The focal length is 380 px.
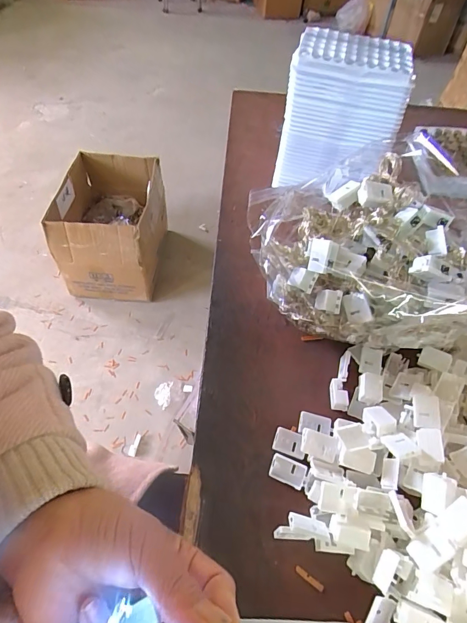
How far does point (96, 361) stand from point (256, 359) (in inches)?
35.50

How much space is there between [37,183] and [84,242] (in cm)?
72.9

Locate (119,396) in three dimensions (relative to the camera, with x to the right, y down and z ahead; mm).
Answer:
(-329, 245, 1095)

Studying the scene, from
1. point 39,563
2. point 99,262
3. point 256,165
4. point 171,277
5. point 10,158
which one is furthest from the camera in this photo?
point 10,158

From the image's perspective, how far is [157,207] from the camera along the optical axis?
1210 millimetres

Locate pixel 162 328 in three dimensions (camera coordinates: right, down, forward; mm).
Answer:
(-233, 57, 1246)

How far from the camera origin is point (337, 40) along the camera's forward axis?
413 millimetres

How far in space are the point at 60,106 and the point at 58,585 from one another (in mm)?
2269

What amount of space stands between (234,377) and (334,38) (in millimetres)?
384

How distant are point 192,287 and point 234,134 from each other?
2.743 feet

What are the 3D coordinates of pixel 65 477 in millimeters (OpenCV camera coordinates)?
(-98, 97, 222)

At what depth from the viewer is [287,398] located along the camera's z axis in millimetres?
345

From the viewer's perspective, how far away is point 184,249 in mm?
1420

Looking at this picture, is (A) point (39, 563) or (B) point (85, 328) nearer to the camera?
(A) point (39, 563)

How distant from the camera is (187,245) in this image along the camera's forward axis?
1437mm

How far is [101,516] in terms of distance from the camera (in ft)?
0.67

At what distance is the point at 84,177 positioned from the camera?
1325 mm

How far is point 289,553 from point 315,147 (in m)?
0.43

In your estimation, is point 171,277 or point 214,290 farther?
point 171,277

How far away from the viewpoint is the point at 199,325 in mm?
1247

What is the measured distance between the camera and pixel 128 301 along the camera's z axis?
1284mm

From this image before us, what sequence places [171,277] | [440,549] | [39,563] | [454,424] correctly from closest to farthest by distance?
[39,563] < [440,549] < [454,424] < [171,277]

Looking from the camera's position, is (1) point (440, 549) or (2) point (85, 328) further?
(2) point (85, 328)
